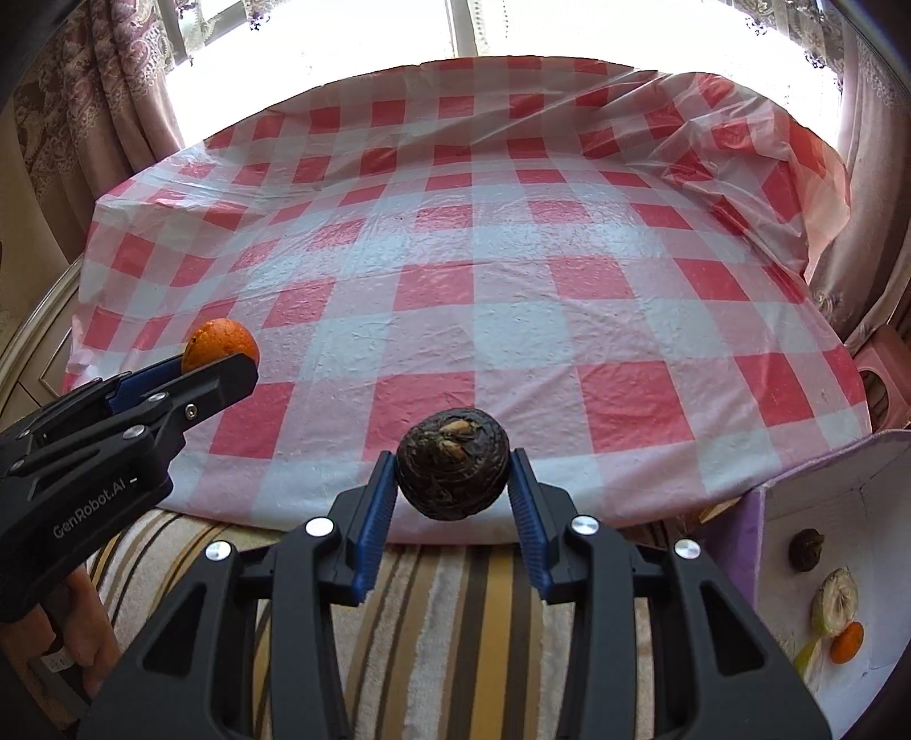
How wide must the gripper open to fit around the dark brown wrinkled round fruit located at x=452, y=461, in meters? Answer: 0.037
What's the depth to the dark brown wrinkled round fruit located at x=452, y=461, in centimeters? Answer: 10.7
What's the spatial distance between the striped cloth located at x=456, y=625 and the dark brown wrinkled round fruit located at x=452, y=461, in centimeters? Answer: 6.7
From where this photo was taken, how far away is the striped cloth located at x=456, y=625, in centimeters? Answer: 10.8
